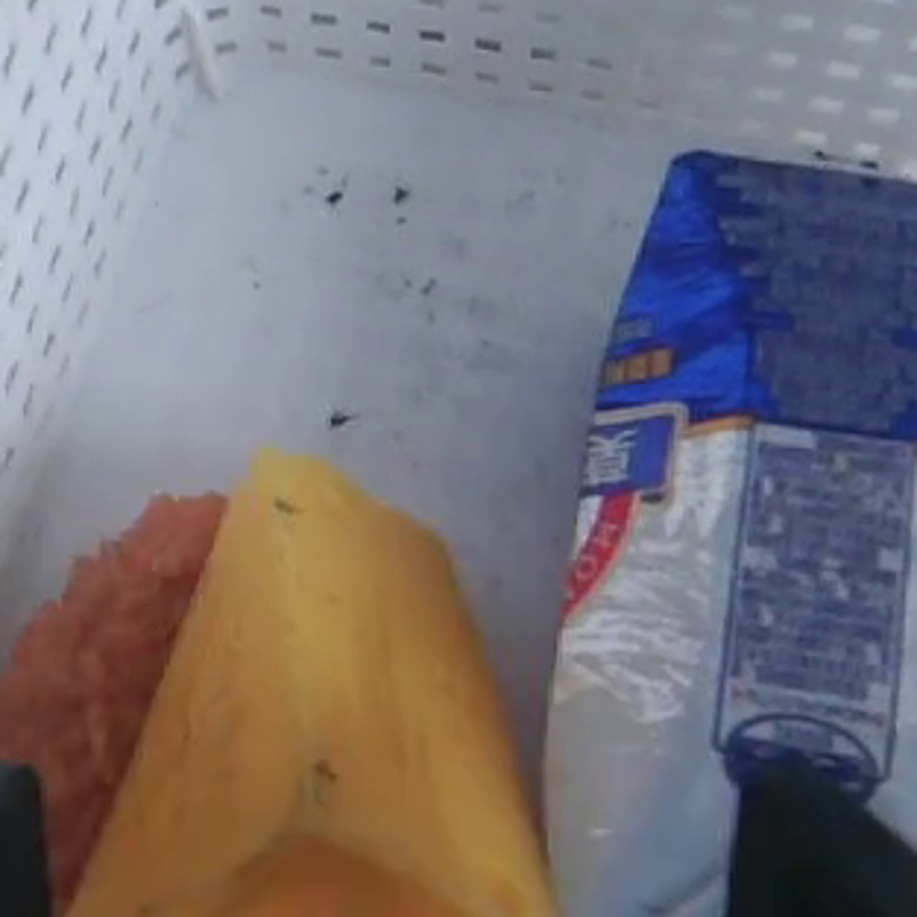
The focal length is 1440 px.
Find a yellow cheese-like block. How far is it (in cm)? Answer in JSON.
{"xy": [314, 868], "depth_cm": 14.4}
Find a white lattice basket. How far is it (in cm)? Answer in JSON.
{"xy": [165, 145], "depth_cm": 23.5}
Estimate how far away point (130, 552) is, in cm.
19.2
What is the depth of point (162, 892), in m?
0.149
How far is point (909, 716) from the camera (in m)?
0.153
